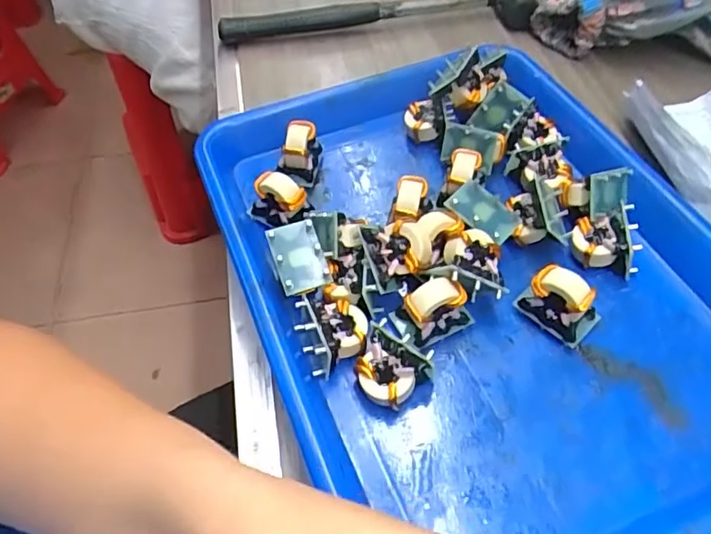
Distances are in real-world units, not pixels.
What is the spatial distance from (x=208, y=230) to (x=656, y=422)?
105.9 cm

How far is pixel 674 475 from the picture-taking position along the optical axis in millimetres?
257

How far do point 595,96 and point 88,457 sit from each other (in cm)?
45.0

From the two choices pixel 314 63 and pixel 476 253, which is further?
pixel 314 63

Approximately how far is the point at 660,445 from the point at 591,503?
4.7cm

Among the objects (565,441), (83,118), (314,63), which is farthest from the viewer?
(83,118)

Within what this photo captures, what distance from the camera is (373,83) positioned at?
397 mm

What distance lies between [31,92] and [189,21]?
103.3 centimetres

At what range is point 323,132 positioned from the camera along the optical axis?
15.80 inches

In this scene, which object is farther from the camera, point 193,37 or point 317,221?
point 193,37

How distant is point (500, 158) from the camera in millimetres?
367

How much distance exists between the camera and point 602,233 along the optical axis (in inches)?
12.51

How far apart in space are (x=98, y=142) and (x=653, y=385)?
5.025 ft

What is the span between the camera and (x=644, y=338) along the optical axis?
0.298 metres

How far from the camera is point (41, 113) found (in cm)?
153.4

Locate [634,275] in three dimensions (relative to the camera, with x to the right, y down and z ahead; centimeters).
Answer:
(15.9, 0.5, 31.9)

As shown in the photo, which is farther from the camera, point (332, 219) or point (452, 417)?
point (332, 219)

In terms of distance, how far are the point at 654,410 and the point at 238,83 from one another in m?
0.410

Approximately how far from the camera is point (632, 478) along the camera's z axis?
0.848ft

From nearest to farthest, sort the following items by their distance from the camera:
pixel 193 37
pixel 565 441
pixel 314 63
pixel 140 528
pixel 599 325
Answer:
pixel 140 528, pixel 565 441, pixel 599 325, pixel 314 63, pixel 193 37

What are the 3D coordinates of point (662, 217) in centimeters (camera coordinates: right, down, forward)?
(17.3, -2.8, 31.6)

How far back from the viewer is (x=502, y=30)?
0.476 metres

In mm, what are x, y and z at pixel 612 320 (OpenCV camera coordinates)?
(140, 29, 305)
